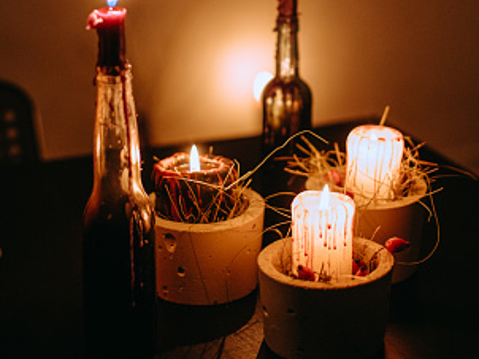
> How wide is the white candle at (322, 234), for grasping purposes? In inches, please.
Best guess: 1.9 inches.
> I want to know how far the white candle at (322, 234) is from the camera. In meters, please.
Around 0.881 meters.
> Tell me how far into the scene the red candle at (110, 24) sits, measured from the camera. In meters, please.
Around 0.817 meters.
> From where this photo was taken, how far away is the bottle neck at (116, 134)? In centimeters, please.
Its depth is about 85.1 centimeters.
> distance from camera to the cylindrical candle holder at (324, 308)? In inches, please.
Maybe 33.2 inches.
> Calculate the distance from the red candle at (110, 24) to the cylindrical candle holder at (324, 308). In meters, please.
About 0.275 meters apart.
